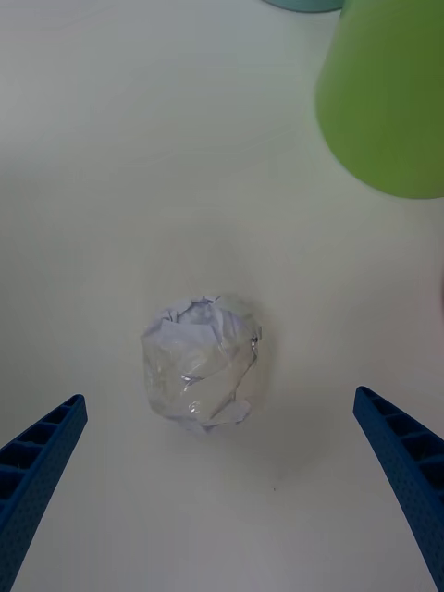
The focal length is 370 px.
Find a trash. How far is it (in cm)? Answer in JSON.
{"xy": [194, 364], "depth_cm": 18.2}
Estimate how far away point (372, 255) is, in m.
0.264
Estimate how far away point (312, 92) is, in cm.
28.1
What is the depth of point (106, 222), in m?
0.265
